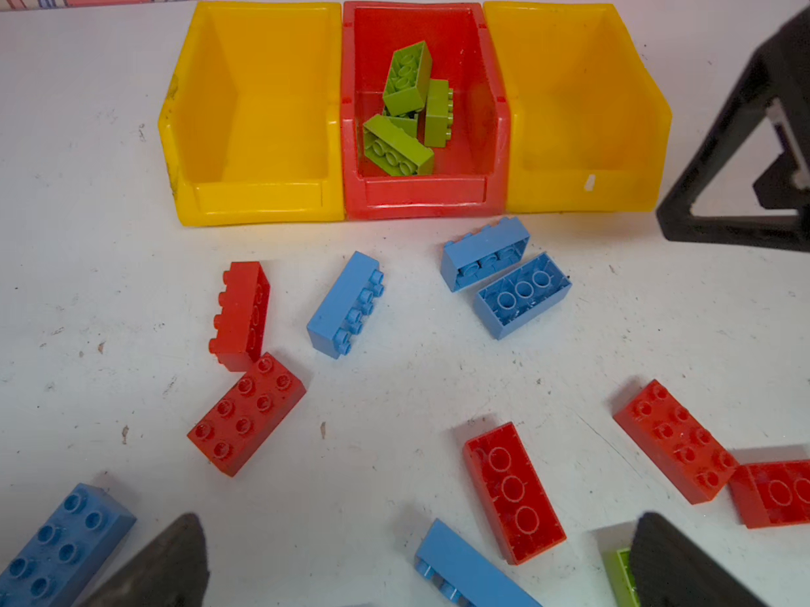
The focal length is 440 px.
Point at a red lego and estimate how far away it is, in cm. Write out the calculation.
Pixel: (525, 525)
Edges: (484, 506), (539, 481)
Size in the image = √((539 − 484)² + (506 − 481)²) = 60 px
Physical size ≈ 3.5 cm
Distance from the camera = focal length × physical size ÷ size in the image = 440 × 3.5 ÷ 60 = 25.7 cm
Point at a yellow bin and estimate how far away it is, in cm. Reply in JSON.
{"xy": [250, 111], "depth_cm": 41.7}
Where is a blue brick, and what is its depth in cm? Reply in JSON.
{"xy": [23, 604], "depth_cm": 21.5}
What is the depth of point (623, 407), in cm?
28.8
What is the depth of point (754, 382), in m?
0.31
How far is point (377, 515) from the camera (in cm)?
26.0
